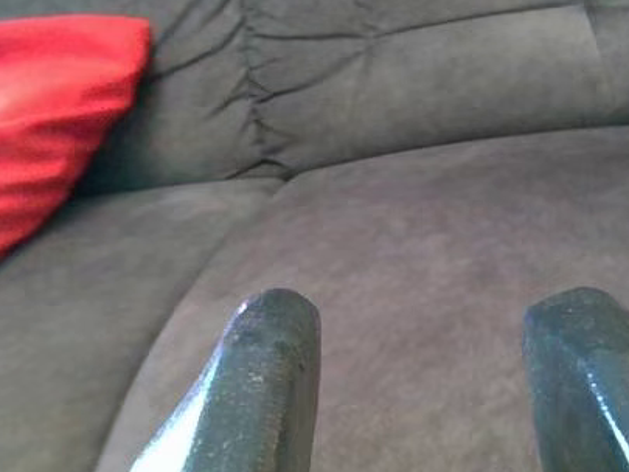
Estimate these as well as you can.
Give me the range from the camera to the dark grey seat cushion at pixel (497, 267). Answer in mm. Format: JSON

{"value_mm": 384}

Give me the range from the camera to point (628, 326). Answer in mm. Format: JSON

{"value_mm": 79}

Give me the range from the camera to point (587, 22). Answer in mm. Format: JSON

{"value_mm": 615}

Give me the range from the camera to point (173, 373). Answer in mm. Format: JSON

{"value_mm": 411}

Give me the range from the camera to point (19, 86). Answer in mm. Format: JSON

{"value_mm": 697}

